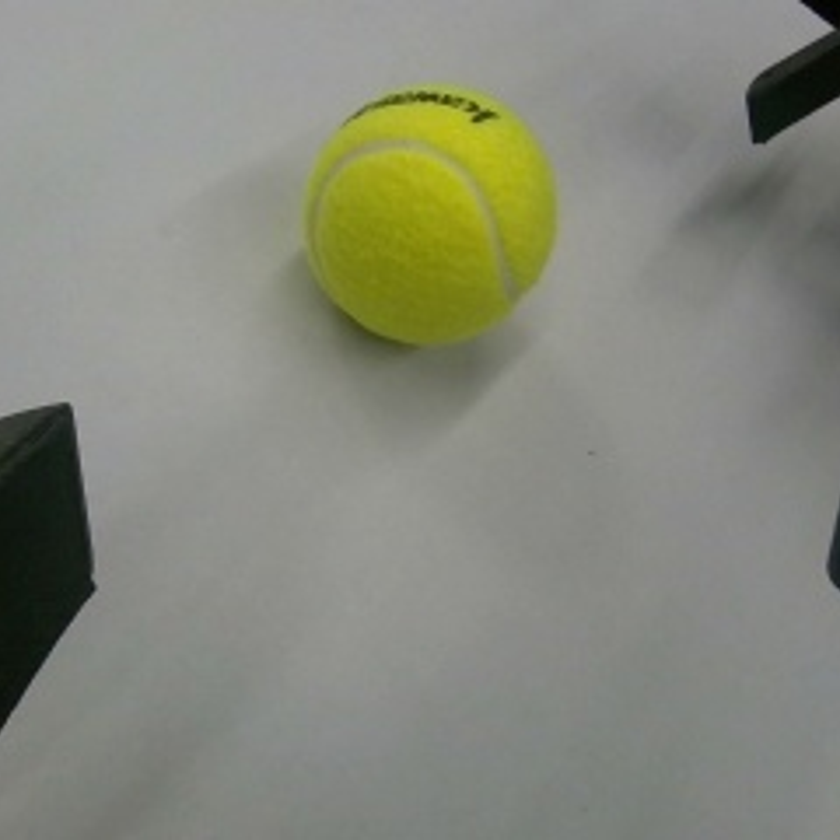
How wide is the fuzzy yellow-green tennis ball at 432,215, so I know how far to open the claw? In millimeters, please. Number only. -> 62
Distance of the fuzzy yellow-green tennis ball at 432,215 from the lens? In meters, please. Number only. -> 0.173
